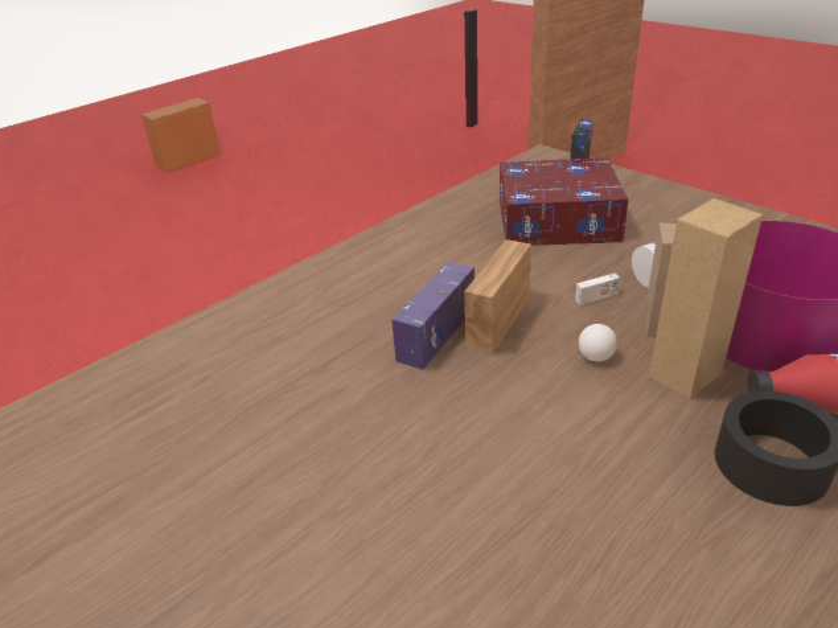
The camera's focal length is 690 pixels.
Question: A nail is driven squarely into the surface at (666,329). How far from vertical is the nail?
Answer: 90 deg

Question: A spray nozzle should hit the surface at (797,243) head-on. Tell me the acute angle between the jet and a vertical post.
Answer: 85 deg

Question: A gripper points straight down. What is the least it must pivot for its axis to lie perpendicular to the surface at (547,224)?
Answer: 90 deg

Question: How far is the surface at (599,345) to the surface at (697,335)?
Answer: 10.9cm

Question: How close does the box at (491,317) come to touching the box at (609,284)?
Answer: 5.9cm

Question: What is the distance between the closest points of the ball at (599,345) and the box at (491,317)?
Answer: 9.1cm

